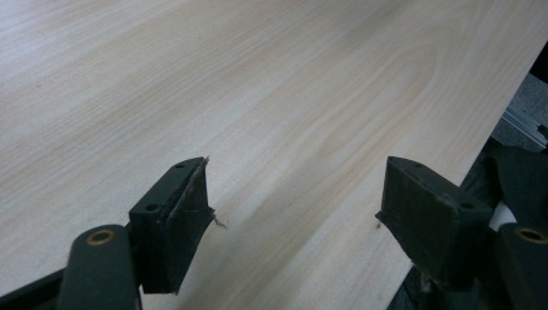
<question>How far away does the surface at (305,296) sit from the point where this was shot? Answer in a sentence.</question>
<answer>From the viewpoint of this photo, the surface at (305,296) is 117 mm away.</answer>
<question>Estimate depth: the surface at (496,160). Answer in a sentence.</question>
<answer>Along the camera's viewing axis, the surface at (496,160) is 297 mm out.</answer>
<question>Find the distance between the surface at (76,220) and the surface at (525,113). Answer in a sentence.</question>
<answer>A straight line from the surface at (76,220) to the surface at (525,113) would be 1624 mm long.</answer>
